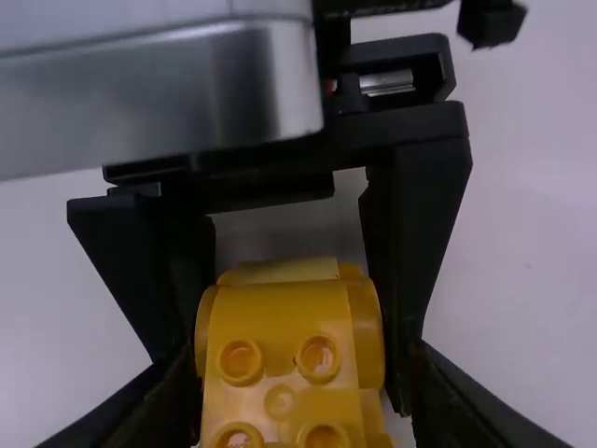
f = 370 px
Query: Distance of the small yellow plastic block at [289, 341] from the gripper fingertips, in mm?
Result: Estimated at 15 mm.
